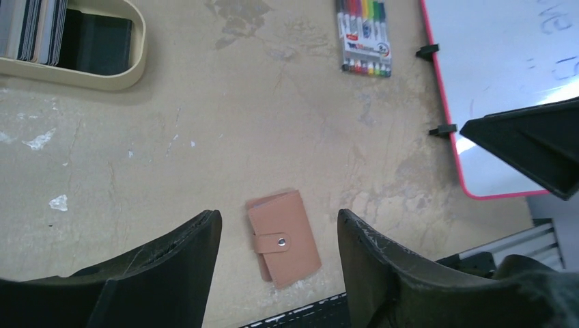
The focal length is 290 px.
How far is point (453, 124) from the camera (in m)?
0.488
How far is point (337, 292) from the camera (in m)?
0.406
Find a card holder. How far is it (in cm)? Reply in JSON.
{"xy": [284, 242], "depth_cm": 37.0}
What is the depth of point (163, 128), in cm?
35.9
